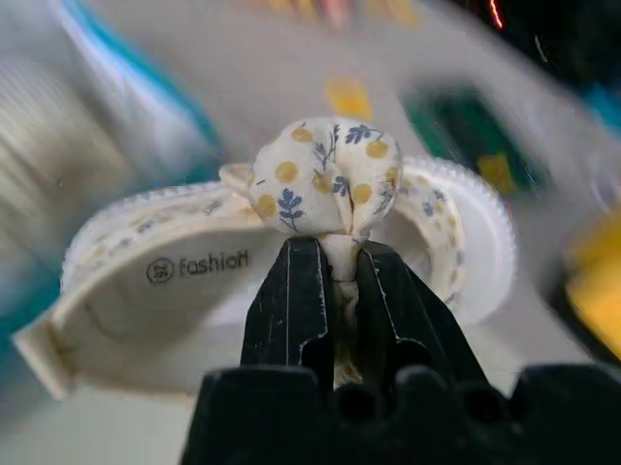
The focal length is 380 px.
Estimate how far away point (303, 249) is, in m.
0.086
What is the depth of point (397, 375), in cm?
6.3
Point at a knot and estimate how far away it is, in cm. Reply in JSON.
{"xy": [324, 179], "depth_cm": 9.3}
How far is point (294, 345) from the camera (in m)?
0.061
